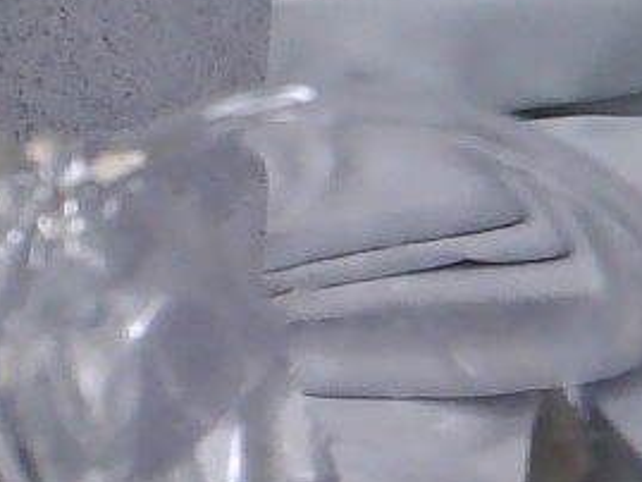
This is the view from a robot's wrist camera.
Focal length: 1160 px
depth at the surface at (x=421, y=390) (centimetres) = 9.9
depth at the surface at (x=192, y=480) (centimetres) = 8.4
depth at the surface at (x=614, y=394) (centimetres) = 9.9
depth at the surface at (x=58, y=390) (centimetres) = 7.2
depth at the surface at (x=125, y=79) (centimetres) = 49.6
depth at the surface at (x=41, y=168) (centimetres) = 7.2
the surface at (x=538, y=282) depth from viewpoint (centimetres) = 11.4
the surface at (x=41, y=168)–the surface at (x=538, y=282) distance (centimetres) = 5.8
